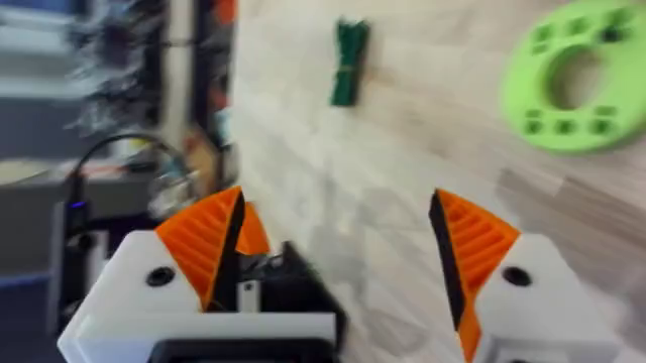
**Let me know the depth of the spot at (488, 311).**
0.1 m.

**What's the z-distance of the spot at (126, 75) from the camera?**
3.3 m.

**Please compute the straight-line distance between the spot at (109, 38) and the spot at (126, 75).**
0.4 m.

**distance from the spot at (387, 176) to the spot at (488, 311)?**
0.3 m.

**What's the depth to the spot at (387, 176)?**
0.4 m.

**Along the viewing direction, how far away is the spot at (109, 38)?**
3.3 m.

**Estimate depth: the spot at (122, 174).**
2.8 m.

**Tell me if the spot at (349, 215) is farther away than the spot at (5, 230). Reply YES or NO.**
NO.

